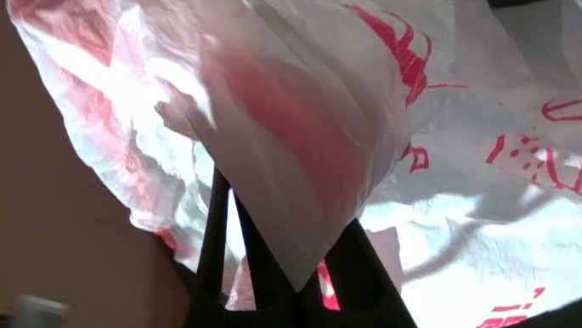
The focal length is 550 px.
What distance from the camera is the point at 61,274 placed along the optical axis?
29.05 inches

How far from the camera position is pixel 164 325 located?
865 mm

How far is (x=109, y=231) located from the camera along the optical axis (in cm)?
81.0

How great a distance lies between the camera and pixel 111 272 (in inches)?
31.58

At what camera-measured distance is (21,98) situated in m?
0.72

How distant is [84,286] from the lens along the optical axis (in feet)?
2.51

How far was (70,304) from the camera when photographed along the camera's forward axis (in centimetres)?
74.3

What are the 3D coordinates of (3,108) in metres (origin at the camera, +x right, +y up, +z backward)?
(-0.392, 0.076, -0.702)

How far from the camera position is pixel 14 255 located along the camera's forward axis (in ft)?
2.25
